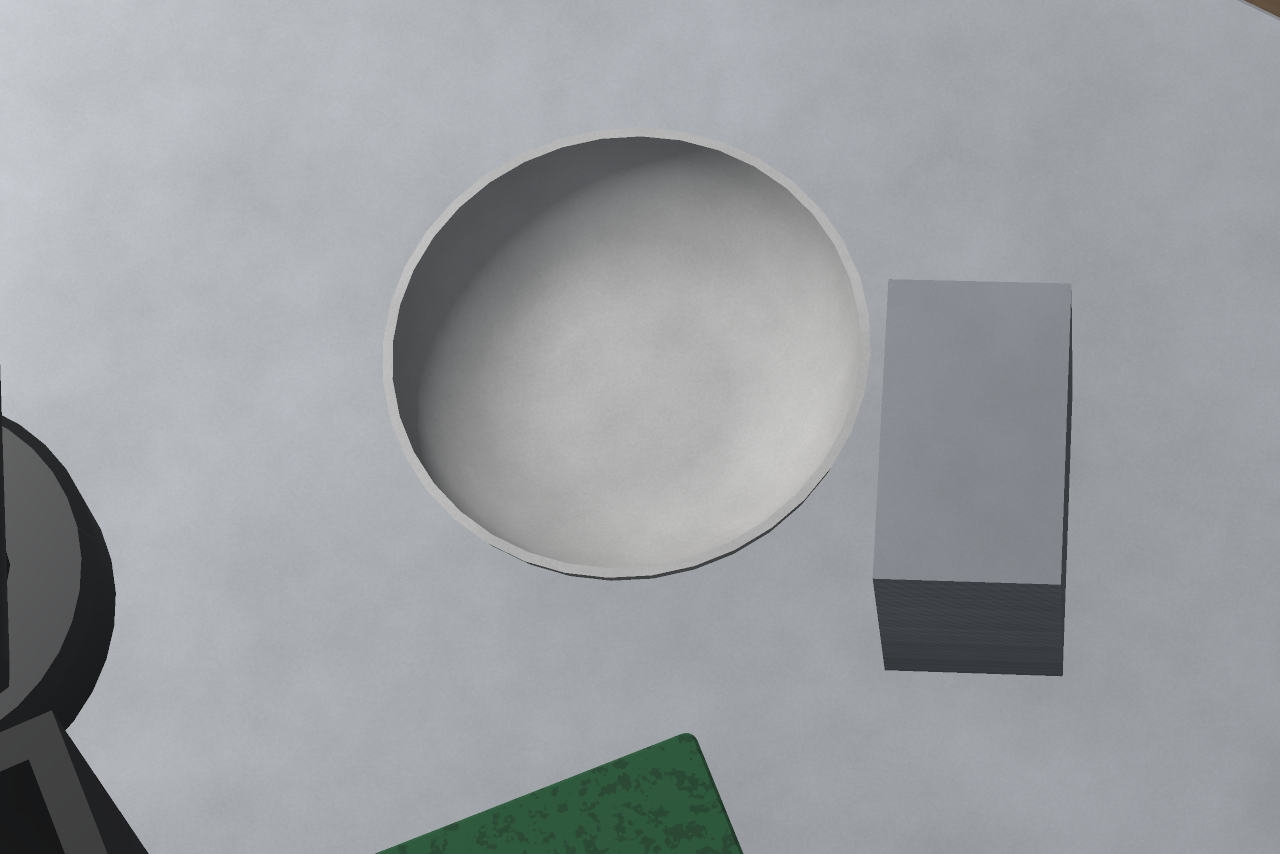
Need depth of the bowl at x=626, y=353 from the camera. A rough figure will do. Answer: 1.3 m
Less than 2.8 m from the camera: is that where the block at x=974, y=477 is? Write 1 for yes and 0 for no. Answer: 1
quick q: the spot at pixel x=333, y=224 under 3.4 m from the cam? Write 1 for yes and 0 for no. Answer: 1
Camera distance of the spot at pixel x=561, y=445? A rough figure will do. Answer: 1.3 m
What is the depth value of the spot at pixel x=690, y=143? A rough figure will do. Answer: 1.3 m
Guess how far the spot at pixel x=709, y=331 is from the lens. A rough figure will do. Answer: 1.3 m
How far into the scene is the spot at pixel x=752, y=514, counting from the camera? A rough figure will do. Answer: 1.3 m
